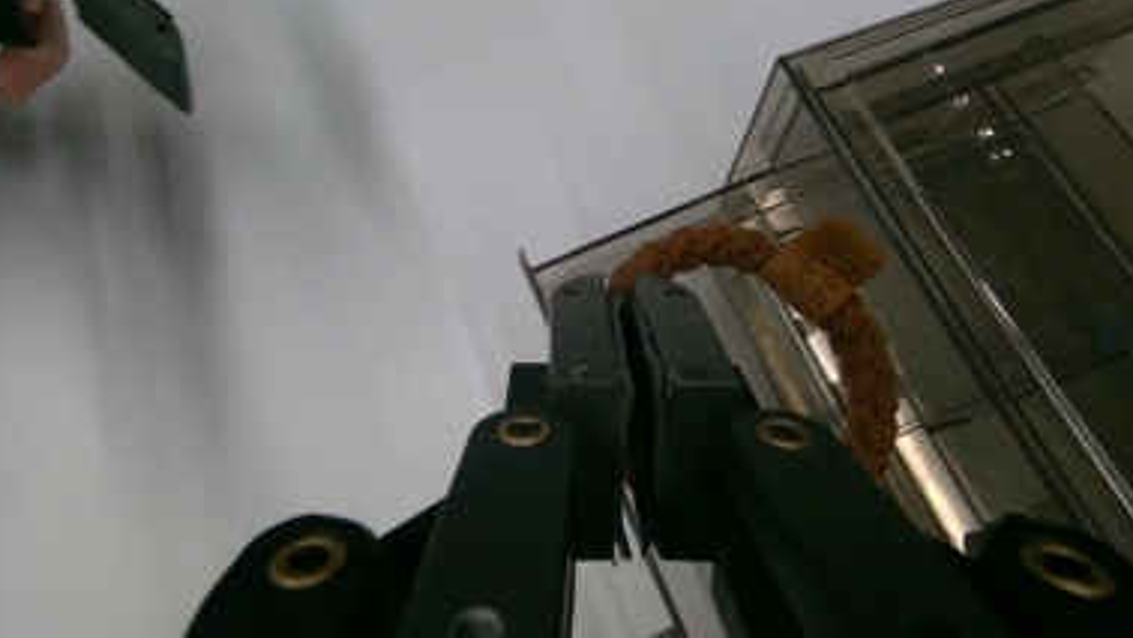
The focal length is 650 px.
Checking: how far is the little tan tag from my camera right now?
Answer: Roughly 9 cm from the viewpoint.
